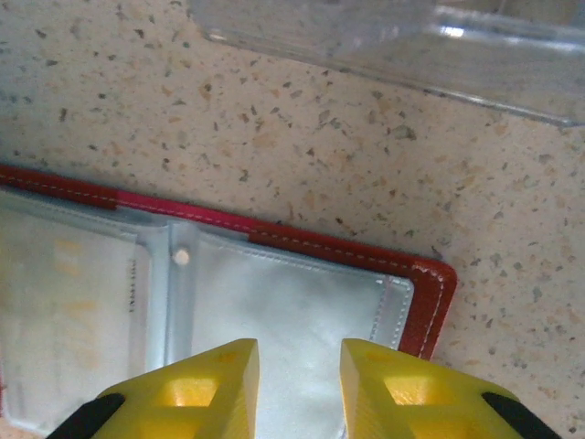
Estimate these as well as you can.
the point at [542, 416] camera depth: 0.106 m.
the silvery sleeve at [292, 302] depth (from camera): 0.103 m.
d(the point at [162, 404], the silvery sleeve at [292, 302]): 0.045 m.
estimated depth of the point at [512, 248]: 0.094 m.
range to the point at [214, 179]: 0.104 m.
